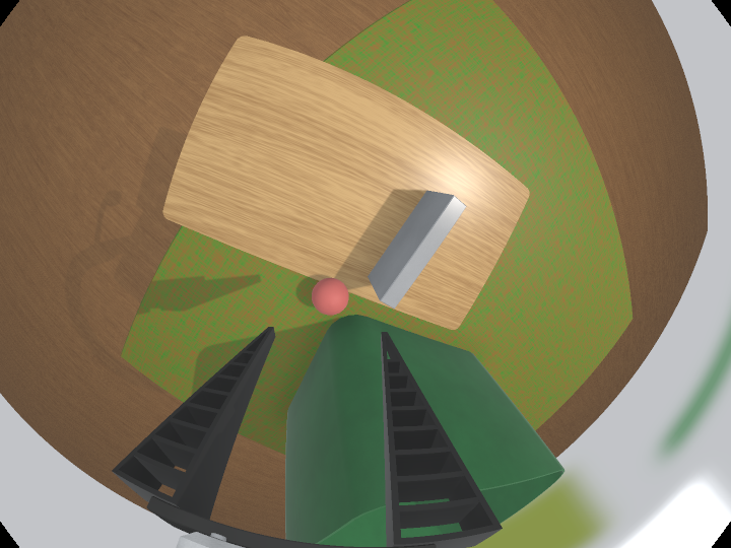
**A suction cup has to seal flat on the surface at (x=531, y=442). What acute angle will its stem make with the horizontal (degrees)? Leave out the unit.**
0

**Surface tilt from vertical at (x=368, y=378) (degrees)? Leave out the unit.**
0

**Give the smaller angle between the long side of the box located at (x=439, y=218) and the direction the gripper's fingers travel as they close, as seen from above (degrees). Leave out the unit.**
57

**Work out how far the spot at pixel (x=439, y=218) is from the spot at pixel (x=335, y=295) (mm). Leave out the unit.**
124

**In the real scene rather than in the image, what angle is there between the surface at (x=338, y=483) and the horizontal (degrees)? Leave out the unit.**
90

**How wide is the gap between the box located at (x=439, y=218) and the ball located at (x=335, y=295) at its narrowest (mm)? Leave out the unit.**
26

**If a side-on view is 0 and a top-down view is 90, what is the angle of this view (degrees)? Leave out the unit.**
67

